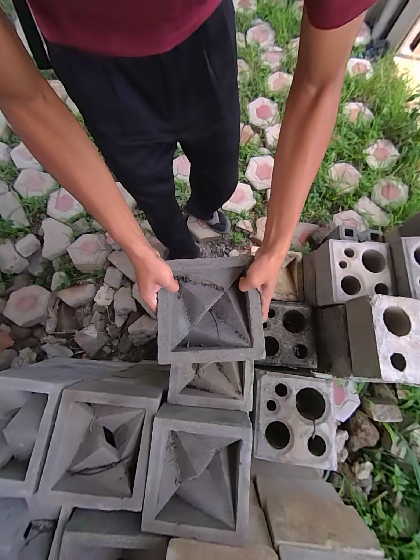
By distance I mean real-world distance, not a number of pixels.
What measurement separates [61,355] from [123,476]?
80.7 cm

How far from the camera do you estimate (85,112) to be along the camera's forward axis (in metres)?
0.448

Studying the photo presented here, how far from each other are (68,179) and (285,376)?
25.19 inches

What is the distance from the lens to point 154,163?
551mm

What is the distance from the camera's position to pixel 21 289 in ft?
3.741

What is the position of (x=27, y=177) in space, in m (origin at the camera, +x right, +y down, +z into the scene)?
(-1.074, -0.607, 1.311)

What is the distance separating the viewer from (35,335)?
1095mm

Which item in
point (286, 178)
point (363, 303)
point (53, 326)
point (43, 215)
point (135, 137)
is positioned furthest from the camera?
point (43, 215)

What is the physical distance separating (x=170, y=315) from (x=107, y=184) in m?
0.256

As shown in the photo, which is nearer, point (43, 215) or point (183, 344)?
point (183, 344)

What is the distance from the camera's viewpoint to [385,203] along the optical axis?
49.24 inches

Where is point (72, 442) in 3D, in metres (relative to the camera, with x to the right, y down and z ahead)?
(-0.288, 0.341, 0.467)

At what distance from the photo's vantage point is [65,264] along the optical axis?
1153mm

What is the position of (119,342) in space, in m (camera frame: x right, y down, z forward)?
(-0.446, 0.309, 1.092)

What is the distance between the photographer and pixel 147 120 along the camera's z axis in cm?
47.6

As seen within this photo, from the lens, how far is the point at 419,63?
5.009ft

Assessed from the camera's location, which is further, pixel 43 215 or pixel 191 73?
pixel 43 215

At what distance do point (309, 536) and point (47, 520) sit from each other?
553 millimetres

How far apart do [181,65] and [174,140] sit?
0.132 metres

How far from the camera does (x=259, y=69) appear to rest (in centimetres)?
144.7

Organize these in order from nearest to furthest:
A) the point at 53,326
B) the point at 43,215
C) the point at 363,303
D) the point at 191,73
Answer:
the point at 191,73, the point at 363,303, the point at 53,326, the point at 43,215

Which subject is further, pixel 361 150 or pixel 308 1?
pixel 361 150

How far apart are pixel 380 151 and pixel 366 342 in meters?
1.310
